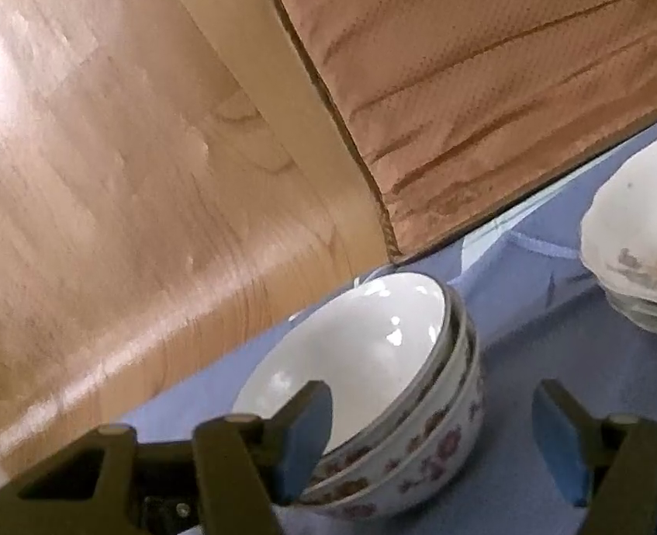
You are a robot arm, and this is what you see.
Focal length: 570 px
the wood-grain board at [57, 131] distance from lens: 0.534 metres
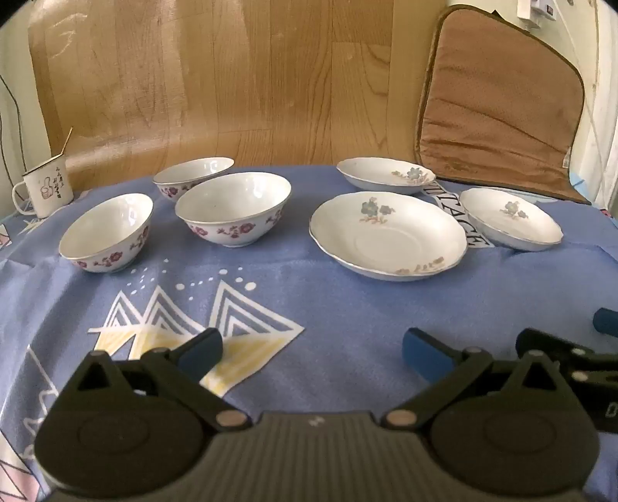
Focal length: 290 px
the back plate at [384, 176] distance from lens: 0.356 metres
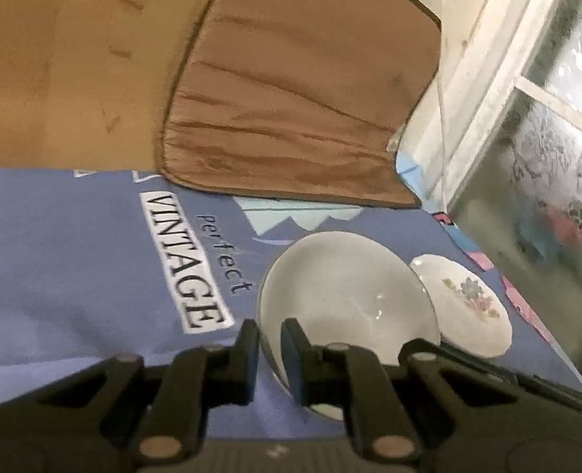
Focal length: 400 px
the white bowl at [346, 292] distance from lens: 0.179 metres
